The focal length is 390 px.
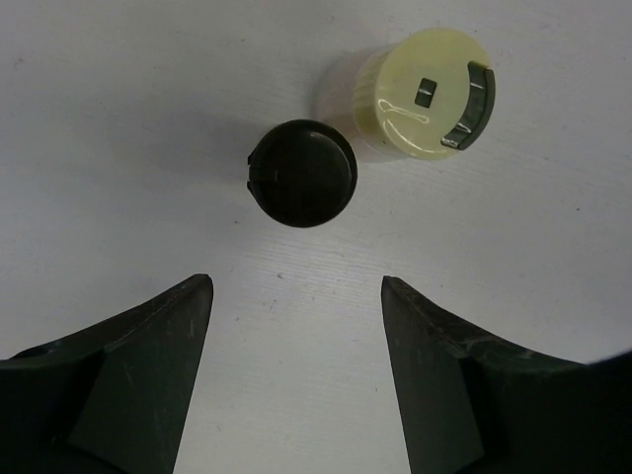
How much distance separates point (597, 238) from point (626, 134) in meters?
0.076

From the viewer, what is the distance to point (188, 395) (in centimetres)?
12.5

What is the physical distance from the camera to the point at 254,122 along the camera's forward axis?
0.238 m

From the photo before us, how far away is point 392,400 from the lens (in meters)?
0.307

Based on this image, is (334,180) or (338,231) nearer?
(334,180)

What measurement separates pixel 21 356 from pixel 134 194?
0.180 meters

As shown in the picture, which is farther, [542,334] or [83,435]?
[542,334]

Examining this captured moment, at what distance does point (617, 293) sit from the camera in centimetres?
30.6

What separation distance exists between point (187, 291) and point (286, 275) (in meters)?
0.148

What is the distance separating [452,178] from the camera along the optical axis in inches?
10.37

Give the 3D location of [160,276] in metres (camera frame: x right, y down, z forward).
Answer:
(-0.099, 0.024, 0.258)

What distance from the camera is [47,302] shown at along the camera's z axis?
25.3 centimetres

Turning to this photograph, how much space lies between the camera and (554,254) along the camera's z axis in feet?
0.949

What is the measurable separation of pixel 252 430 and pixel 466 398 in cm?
27.0

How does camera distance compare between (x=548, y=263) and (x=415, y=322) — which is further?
(x=548, y=263)

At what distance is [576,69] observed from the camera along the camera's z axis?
0.253 m

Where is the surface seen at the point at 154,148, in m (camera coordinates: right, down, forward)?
(-0.094, -0.056, 0.235)
